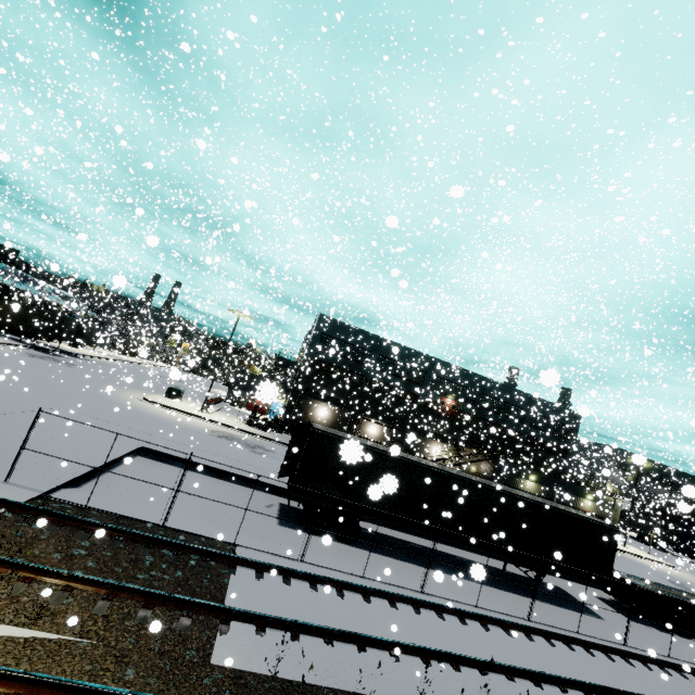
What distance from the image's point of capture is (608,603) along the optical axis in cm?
1838

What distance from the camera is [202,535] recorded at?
1002 cm

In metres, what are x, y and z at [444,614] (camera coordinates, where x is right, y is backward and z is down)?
(2.84, -10.15, 7.79)

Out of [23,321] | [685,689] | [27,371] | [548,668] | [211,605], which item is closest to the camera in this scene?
[211,605]

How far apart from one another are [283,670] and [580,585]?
69.7ft

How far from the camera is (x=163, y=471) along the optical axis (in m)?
15.2

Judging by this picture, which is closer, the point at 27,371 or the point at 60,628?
the point at 60,628

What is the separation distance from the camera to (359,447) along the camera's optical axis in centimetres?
207

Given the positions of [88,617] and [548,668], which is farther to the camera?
[548,668]

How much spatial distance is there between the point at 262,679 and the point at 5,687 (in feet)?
11.6

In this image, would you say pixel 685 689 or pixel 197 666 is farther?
pixel 685 689

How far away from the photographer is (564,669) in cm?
941

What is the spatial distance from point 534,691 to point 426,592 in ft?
12.9

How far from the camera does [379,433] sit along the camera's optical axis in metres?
44.7

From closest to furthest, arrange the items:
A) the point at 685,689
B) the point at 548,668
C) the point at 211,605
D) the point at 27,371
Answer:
the point at 211,605 < the point at 548,668 < the point at 685,689 < the point at 27,371

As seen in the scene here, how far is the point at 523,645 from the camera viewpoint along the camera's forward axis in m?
9.95

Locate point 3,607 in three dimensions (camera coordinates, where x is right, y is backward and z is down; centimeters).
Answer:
(-559, -565, 423)

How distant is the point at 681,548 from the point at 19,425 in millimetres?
83107

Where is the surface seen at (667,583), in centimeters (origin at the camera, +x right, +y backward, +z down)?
(2604, -2830, 1923)

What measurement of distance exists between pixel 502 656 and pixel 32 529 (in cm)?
1178

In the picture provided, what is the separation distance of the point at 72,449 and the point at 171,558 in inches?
305

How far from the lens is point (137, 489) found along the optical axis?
1261cm

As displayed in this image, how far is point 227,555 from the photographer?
8.92 m
